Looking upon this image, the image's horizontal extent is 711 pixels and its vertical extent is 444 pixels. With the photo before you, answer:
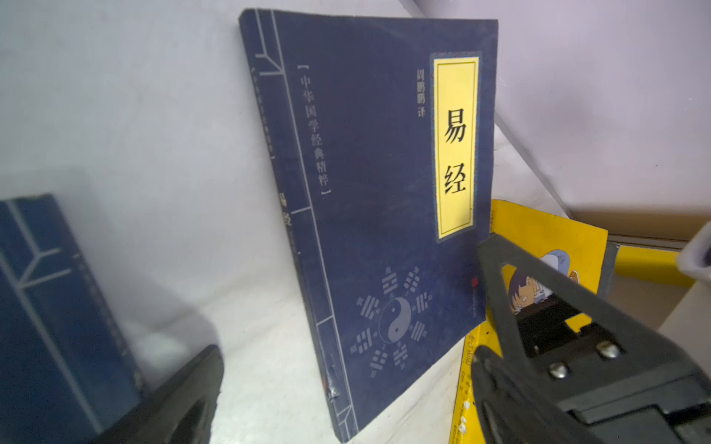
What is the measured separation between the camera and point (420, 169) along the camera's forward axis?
0.134 meters

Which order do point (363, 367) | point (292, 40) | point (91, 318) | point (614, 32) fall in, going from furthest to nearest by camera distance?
point (614, 32)
point (363, 367)
point (292, 40)
point (91, 318)

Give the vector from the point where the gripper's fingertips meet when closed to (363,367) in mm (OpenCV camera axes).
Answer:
(8, 24, 41)

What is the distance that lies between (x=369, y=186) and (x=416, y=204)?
0.033m

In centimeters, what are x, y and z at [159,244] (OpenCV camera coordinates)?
(-6.4, 0.8, 8.4)

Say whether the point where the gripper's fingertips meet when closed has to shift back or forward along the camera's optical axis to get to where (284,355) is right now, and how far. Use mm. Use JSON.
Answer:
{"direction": "forward", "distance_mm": 21}

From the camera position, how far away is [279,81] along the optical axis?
9.3cm

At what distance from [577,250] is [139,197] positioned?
12.85 inches

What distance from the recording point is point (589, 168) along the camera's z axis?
30.5 centimetres

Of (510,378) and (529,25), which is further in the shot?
(529,25)

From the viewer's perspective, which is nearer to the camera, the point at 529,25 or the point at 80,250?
the point at 80,250

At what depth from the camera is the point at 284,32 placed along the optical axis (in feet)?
0.300

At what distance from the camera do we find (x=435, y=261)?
0.153 meters

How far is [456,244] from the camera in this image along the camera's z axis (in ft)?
0.527

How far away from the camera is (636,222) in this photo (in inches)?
16.05

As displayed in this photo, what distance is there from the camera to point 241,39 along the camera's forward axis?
95 millimetres

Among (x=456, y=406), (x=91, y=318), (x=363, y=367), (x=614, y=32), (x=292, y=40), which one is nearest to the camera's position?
(x=91, y=318)

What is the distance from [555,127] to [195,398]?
34.6cm

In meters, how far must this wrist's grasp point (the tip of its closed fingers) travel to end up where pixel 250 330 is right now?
0.042

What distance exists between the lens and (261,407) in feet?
0.361

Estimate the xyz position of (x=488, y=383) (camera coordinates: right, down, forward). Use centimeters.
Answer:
(4.7, 5.2, 8.4)

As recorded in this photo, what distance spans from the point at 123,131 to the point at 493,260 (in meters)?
0.171

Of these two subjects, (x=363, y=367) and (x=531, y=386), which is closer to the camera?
(x=531, y=386)

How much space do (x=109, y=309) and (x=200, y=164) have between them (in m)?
0.051

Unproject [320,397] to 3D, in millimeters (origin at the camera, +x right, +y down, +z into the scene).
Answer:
(-15, 86, 129)

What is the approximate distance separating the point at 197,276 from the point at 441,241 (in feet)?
0.418

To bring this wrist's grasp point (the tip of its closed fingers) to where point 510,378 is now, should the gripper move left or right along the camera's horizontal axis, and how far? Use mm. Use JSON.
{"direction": "right", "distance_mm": 49}
